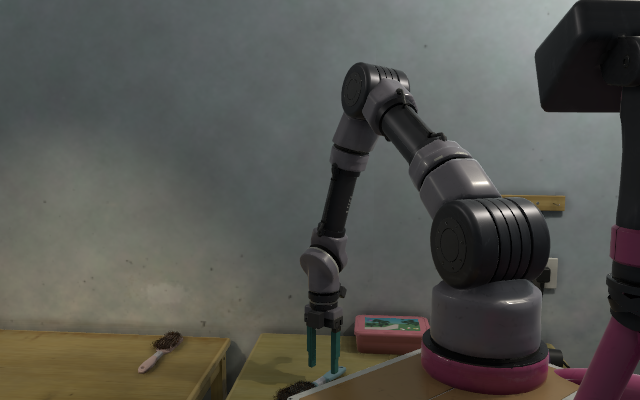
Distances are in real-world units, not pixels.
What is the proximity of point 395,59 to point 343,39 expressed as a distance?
14.7cm

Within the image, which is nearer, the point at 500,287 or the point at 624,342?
the point at 624,342

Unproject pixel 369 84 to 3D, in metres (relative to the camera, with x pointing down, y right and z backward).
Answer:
(-0.215, 0.092, -1.087)

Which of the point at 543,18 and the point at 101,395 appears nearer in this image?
the point at 101,395

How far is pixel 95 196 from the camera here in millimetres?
1657

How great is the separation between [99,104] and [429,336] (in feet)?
3.849

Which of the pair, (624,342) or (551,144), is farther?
(551,144)

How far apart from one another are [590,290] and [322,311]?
773mm

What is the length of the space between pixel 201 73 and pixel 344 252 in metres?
0.666

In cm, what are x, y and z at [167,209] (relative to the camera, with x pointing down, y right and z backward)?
(2.7, -42.9, -164.3)

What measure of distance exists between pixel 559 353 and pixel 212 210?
3.149 feet

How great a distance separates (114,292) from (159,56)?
68.4 centimetres

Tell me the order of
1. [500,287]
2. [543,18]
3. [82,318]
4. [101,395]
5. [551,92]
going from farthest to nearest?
[82,318]
[543,18]
[101,395]
[500,287]
[551,92]

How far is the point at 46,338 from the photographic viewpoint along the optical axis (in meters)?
1.651

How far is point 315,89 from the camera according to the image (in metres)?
1.562

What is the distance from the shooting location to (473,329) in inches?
30.92

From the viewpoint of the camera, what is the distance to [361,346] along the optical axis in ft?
4.913

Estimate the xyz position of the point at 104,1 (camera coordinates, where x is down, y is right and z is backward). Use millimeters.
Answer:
(-538, -584, -1582)

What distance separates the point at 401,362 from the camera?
34.65 inches

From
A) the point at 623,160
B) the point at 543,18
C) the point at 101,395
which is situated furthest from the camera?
the point at 543,18

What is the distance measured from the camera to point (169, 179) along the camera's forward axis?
163.1 cm

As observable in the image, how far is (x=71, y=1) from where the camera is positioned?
1.590m

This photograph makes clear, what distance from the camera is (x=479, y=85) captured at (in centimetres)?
152.3
